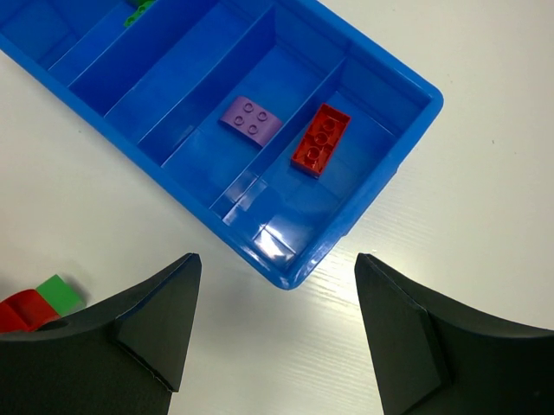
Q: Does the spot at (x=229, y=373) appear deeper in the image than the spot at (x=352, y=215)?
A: yes
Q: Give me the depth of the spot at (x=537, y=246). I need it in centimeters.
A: ~33.0 centimetres
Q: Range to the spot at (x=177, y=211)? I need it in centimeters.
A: ~33.2 centimetres
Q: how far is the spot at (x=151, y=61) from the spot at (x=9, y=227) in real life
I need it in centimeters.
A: ~21.4 centimetres
